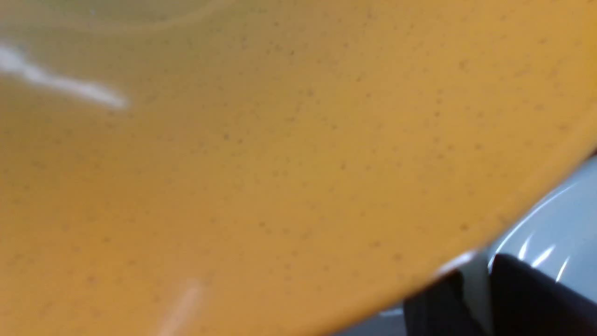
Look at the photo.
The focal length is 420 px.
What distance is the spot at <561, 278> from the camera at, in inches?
About 5.7 inches
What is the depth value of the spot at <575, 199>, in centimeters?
About 14.7 centimeters
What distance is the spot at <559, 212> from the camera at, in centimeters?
About 14.7 centimeters
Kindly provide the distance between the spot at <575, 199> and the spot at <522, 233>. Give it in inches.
About 0.9 inches
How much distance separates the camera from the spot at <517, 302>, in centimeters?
About 9.8 centimeters
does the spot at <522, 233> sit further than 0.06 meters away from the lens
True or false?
True
